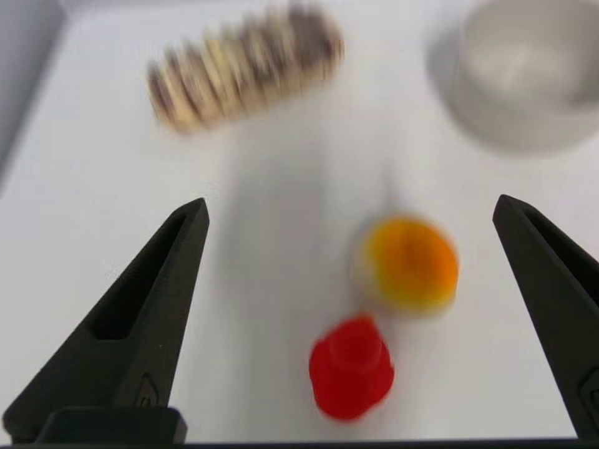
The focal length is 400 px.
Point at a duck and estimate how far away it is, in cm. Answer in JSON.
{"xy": [350, 368], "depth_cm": 19.8}
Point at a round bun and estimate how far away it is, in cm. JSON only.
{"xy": [409, 265], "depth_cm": 21.6}
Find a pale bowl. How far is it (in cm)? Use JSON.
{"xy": [550, 75], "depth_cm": 30.5}
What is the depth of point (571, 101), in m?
0.296
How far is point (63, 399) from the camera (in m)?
0.064
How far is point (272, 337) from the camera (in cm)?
24.2
